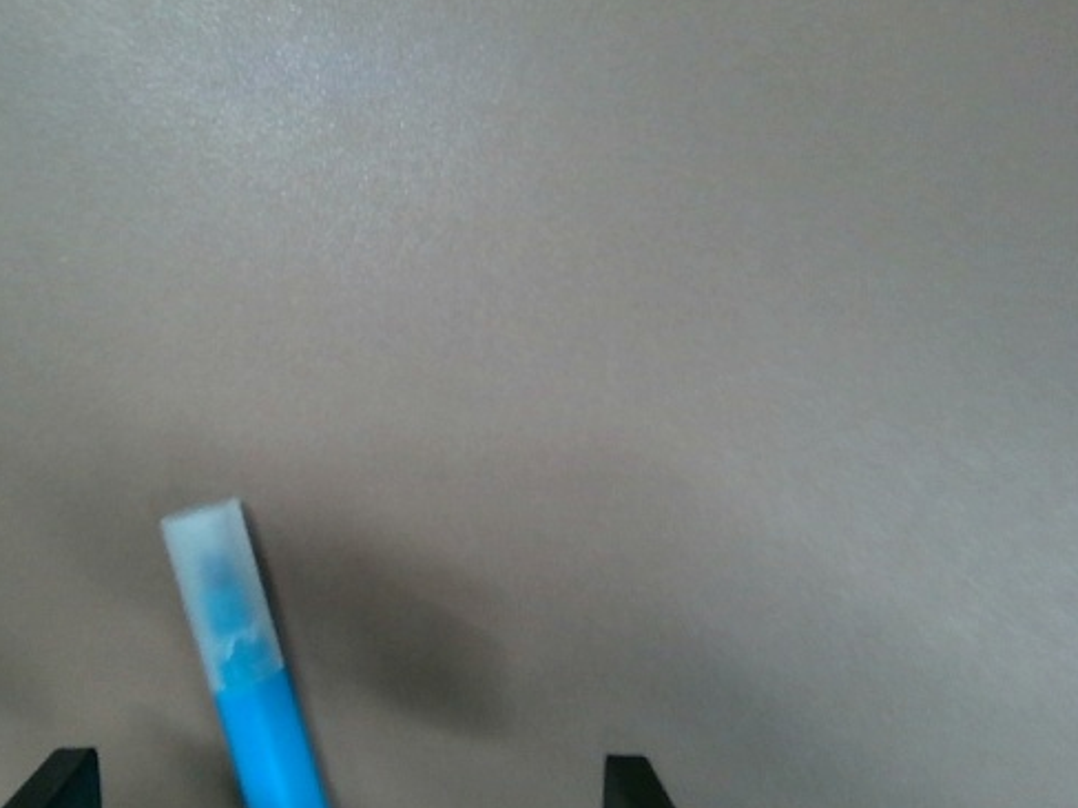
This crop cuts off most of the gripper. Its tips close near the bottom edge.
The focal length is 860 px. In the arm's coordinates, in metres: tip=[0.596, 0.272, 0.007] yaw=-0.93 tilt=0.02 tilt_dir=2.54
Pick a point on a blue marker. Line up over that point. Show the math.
Blue marker: at (284, 784)
Where the gripper would land: (365, 739)
Error right in the picture ≈ -0.015 m
Error up in the picture ≈ -0.005 m
Picture right, in the arm's axes = (cos(yaw), sin(yaw)) = (cos(-0.93), sin(-0.93)) = (0.598, -0.802)
Picture up, in the arm's axes = (-sin(yaw), cos(yaw)) = (0.802, 0.598)
Move = error right · picture right + error up · picture up = -0.015 · (0.598, -0.802) + (-0.005) · (0.802, 0.598) = (-0.013, 0.009) m
Goal = tip + move = (0.596, 0.272) + (-0.013, 0.009) = (0.583, 0.281) m
Distance to move = √((-0.013)² + 0.009²) = 0.016 m
Already lined up (within 0.02 m)? 0.016 < 0.02, so yes
